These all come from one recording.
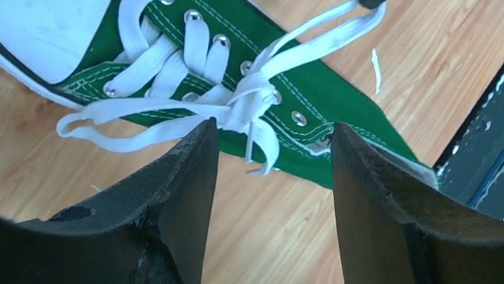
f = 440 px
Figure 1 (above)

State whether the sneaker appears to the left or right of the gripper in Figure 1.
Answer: left
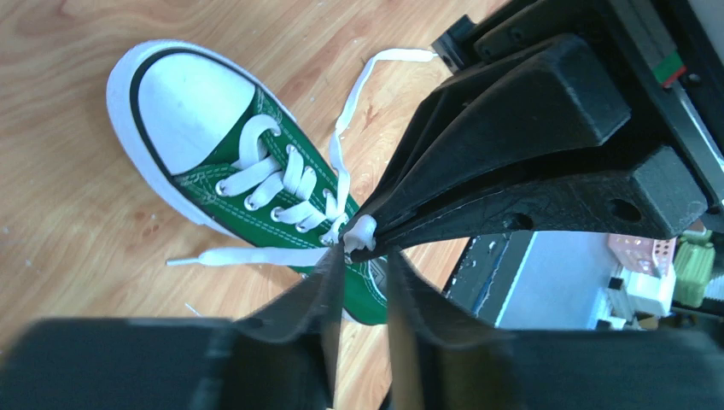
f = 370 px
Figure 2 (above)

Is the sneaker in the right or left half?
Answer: left
